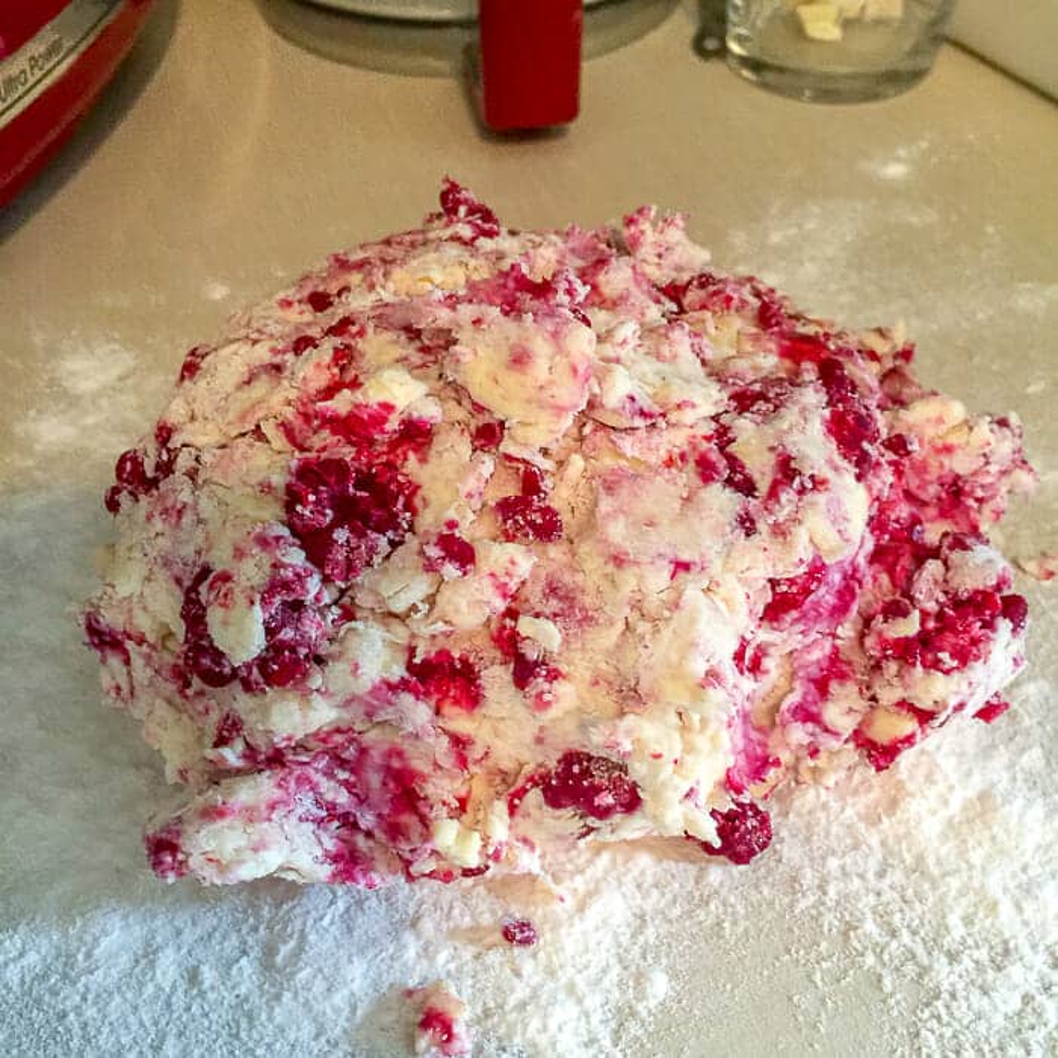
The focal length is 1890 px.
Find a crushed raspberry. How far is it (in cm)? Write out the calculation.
Pixel: (949, 634)
Endpoints: (883, 656), (1019, 597)
Apparent size = √((1019 - 883)² + (656 - 597)²) = 148 px
Actual size ≈ 2.8 cm
Depth = focal length × actual size / apparent size = 1890 × 2.8 / 148 = 35.8 cm
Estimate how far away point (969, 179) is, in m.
0.532
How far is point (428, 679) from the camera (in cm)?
33.9
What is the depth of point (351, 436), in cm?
34.3
